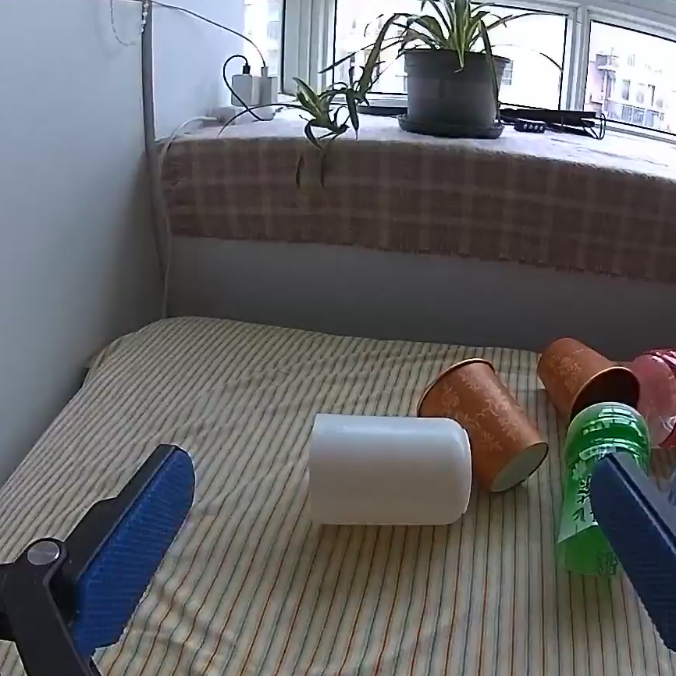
1. So if the green bottle at (609, 427) were to go to where the white cup at (375, 469) is, what's that move in the camera's left/right, up/down and forward/back? Measure in inches. No need to be exact.
6 inches left, 0 inches down and 1 inch back
2. To get the white cup at (375, 469) over to the orange cup at (509, 448), would it have to go right or left in the image?
right
